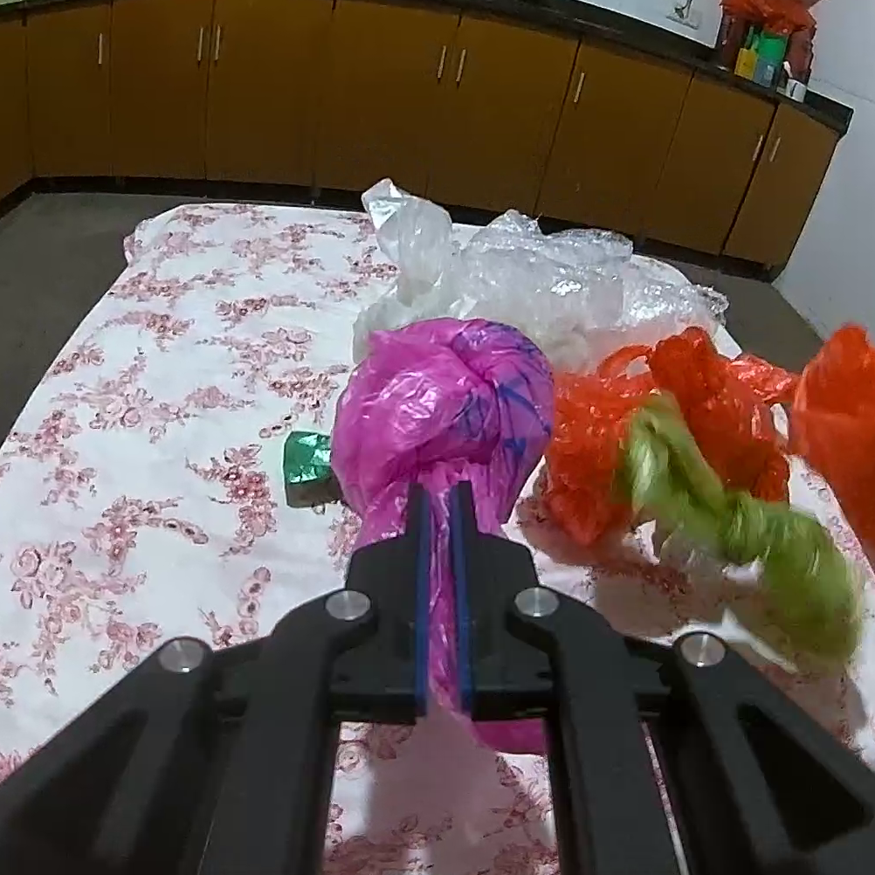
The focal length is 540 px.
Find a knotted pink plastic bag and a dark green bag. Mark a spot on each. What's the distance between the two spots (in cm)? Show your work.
Knotted pink plastic bag: at (444, 410), depth ≈ 13.5 cm
Dark green bag: at (308, 467), depth ≈ 24.7 cm
Gap in the image plane ≈ 7.3 cm
Depth gap = 24.7 - 13.5 = 11.2 cm
Total distance = √(gap in the image plane² + depth gap²) = √(7.3² + 11.2²) = 13.4 cm
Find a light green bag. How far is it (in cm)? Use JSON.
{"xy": [749, 533], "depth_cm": 18.1}
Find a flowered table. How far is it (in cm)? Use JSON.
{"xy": [164, 463], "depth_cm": 25.1}
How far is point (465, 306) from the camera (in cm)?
29.6
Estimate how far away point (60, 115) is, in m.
1.352
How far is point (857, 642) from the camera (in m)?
0.213
